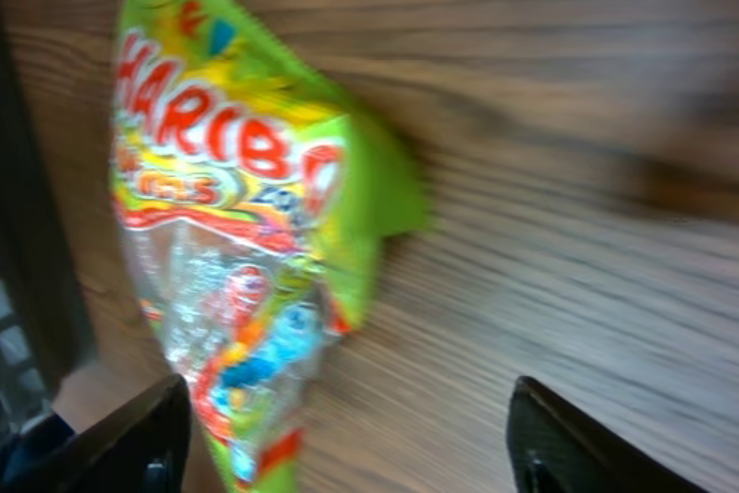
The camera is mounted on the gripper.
The gap between the jaw tips and the Haribo bag at <265, 187> is about 6.6cm.
